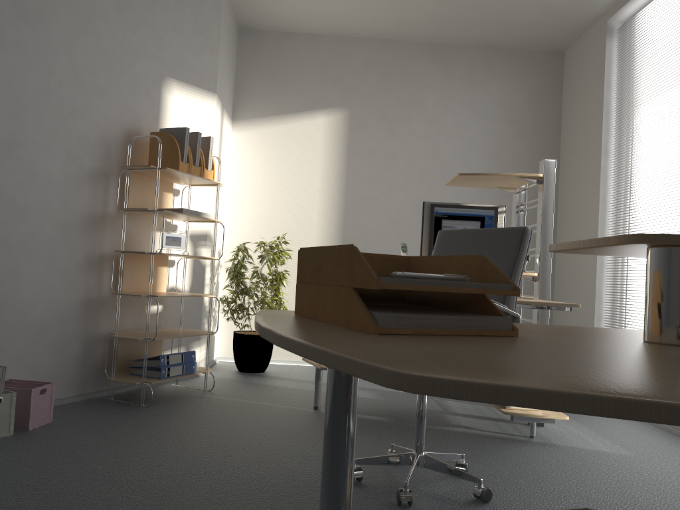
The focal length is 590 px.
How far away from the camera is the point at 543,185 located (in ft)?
11.4

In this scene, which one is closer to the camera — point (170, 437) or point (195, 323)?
point (170, 437)

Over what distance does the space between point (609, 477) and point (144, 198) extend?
300 cm

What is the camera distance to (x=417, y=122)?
5.35m

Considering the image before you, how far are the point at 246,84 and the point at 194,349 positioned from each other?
2.44 meters

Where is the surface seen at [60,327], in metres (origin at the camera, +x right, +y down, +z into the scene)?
(-1.56, 0.41, 3.29)

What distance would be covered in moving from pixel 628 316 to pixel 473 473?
2514 mm

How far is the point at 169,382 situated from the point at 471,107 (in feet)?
11.5

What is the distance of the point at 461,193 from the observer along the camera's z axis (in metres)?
5.35

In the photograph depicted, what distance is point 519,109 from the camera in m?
5.39

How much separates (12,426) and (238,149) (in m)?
3.18

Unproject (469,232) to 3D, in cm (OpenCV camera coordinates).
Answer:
(57, -10, 258)

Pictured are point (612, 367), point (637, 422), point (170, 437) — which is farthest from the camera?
point (637, 422)

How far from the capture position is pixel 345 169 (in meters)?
5.32

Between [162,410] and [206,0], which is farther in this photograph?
[206,0]

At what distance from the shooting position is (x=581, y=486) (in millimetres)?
2417

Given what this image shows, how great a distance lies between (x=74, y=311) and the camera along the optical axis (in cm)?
337

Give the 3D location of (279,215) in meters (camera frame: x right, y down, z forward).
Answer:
(-0.54, -0.35, 5.28)

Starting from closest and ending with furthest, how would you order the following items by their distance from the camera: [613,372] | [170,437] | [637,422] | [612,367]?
1. [613,372]
2. [612,367]
3. [170,437]
4. [637,422]

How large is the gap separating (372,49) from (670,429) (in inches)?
151

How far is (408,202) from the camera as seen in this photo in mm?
5326

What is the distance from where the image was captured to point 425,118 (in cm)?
536

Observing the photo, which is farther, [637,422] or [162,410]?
[637,422]
